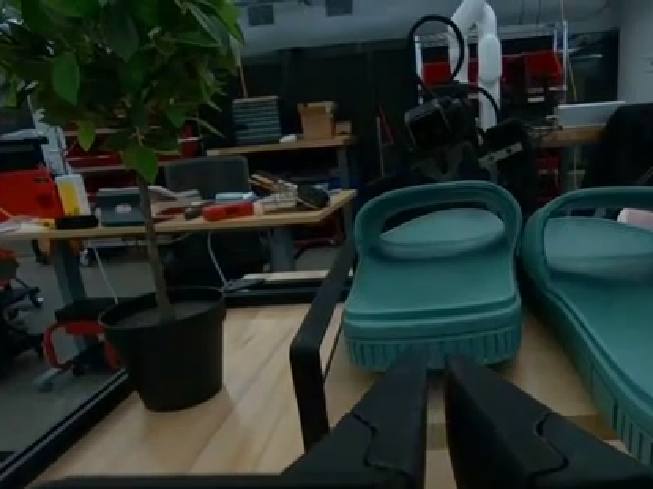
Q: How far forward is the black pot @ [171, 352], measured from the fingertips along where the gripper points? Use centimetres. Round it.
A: About 34 centimetres
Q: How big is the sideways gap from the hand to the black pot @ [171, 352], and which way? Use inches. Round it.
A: Left: 9 inches
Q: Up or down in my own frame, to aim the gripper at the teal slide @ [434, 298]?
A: Down
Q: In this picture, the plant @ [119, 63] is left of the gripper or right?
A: Left
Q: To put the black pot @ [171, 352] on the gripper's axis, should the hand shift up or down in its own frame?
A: Down
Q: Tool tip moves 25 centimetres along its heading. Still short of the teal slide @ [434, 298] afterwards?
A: No
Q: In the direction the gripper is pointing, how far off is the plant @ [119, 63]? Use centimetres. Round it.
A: About 35 centimetres
